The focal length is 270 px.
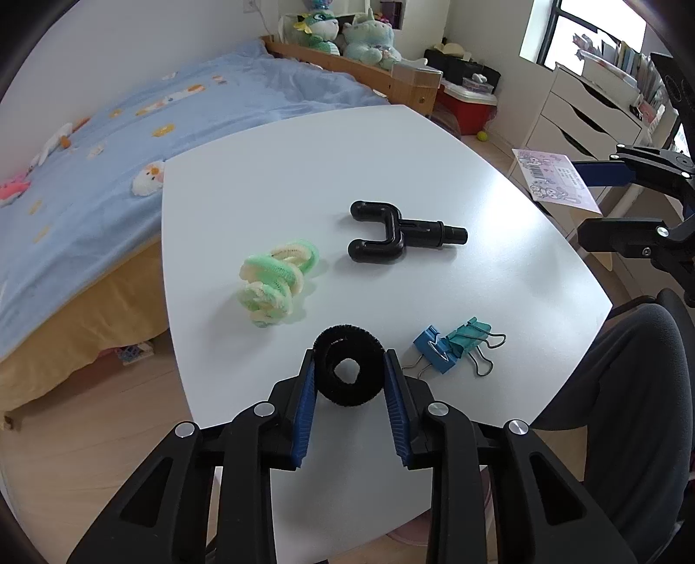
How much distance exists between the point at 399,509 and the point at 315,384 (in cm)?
8.0

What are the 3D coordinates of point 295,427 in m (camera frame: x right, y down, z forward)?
(-0.016, 0.039, 0.071)

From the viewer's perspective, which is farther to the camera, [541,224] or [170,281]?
[541,224]

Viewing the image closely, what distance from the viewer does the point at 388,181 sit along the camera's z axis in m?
0.217

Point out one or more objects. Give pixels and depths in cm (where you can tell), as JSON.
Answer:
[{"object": "blue blanket", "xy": [87, 143]}, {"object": "black fuzzy ring", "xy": [348, 372]}, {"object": "white table", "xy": [269, 174], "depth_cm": 21.5}]

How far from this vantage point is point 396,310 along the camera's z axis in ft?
0.512

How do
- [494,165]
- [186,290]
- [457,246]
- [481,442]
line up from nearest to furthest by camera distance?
[481,442] < [186,290] < [457,246] < [494,165]

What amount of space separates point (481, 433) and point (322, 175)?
0.218 metres

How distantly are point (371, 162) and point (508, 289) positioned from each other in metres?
0.166

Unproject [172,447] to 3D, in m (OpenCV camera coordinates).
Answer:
(-0.048, 0.041, 0.051)

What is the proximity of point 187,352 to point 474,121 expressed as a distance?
1702 millimetres

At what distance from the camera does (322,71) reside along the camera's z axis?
0.474 metres

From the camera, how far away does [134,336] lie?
418 millimetres

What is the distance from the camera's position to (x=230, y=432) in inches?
2.41

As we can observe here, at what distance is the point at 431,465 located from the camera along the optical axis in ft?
0.209

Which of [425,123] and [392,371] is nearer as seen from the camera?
[392,371]

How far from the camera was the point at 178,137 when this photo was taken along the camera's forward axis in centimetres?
40.6

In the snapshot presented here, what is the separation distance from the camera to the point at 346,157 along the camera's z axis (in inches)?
9.17
